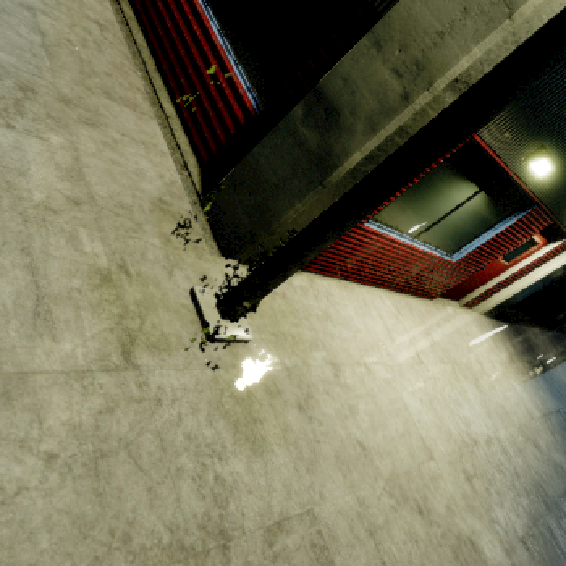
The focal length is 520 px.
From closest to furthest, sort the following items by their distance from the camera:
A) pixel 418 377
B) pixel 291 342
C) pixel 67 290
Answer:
1. pixel 67 290
2. pixel 291 342
3. pixel 418 377

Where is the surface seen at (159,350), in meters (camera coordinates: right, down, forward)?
(-0.93, 0.51, 3.89)

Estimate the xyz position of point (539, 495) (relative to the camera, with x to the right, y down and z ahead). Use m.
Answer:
(3.89, 3.23, 7.83)

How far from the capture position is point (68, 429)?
9.85ft

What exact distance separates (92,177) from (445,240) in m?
5.44

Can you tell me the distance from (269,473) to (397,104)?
322cm

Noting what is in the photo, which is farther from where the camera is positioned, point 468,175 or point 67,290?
point 468,175

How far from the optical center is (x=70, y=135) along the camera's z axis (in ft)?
15.2

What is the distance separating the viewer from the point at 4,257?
11.0 ft

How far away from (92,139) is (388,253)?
164 inches

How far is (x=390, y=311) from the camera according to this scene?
7781mm

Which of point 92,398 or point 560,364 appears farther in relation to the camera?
point 560,364

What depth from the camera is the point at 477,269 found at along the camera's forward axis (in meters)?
9.47

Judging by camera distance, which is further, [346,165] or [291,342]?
[291,342]

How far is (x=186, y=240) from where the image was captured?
4.77 metres

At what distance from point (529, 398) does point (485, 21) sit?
8620mm

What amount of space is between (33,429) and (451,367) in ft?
22.4

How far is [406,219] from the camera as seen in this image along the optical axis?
6.86 metres

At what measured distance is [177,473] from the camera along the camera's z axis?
3365mm

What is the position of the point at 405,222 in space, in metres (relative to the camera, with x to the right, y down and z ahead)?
(1.63, -0.81, 6.92)

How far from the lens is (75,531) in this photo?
2698 millimetres

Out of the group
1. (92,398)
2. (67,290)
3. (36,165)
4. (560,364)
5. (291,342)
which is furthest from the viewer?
(560,364)

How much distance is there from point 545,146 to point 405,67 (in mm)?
2895
